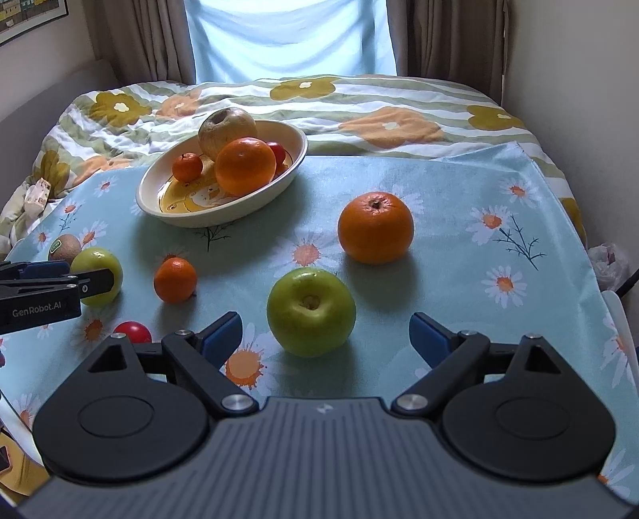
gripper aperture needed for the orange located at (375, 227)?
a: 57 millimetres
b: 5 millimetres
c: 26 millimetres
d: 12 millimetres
a
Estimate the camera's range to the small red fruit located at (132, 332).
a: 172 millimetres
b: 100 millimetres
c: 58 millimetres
a
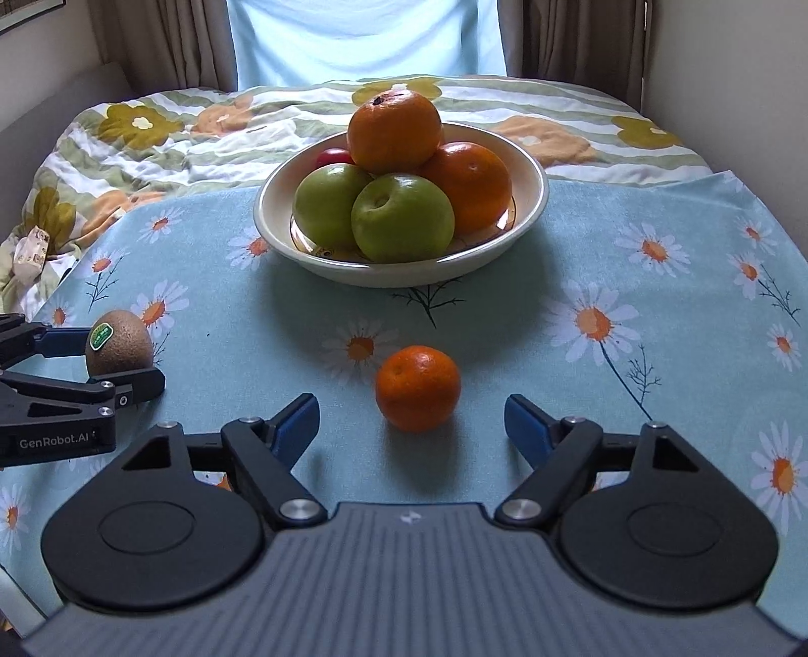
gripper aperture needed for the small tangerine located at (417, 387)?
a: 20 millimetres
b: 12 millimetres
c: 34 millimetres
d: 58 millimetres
c
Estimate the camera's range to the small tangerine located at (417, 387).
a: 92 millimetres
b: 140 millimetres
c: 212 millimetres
b
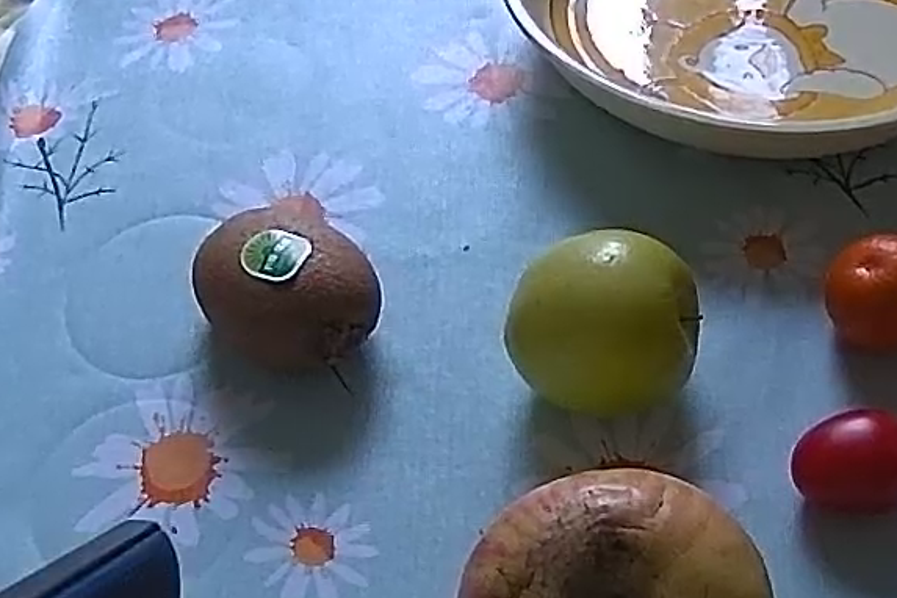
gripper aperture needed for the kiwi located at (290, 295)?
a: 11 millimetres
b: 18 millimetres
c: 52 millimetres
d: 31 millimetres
c
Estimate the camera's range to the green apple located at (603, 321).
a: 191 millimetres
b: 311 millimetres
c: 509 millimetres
b
